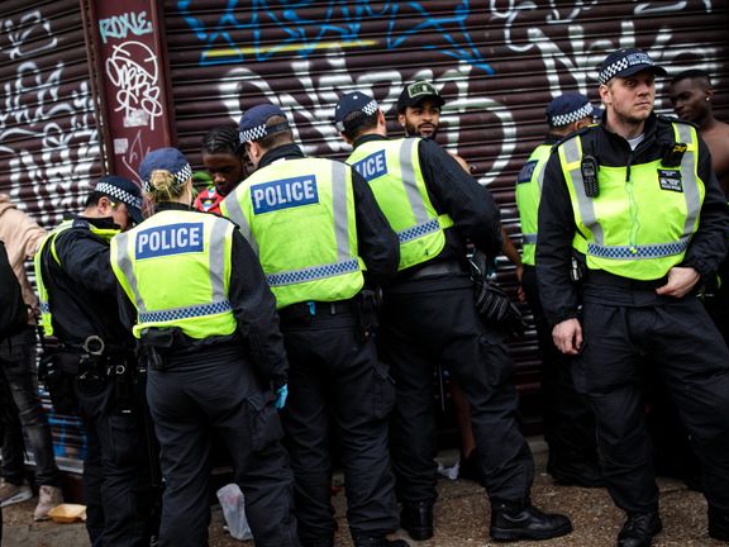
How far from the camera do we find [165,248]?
12.6ft

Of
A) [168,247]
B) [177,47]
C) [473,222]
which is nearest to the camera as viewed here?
[168,247]

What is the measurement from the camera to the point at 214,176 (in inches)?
214

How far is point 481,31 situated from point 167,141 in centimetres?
227

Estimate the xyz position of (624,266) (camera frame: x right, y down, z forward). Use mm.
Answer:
(1200, -32, 4081)

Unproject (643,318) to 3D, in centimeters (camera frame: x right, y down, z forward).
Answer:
(129, 21, 408)

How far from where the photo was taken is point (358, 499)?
442cm

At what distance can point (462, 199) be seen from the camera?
452cm

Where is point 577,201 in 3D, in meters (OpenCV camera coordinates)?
(1.01, -0.34, 4.18)

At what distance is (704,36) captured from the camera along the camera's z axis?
20.7ft

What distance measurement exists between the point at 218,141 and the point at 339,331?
1.64m

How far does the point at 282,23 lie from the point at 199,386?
116 inches

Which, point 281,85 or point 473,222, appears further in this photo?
point 281,85

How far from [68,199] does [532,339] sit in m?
3.45

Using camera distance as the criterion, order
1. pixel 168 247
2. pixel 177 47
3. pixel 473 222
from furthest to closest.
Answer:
pixel 177 47 > pixel 473 222 > pixel 168 247

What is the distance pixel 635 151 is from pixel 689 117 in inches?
69.2

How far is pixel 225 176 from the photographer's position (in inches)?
210

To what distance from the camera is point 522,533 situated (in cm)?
454

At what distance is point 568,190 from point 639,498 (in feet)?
4.99

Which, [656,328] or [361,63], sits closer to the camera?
[656,328]

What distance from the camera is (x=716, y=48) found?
634cm

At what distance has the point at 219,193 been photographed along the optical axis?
17.7ft

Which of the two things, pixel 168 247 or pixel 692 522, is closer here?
pixel 168 247
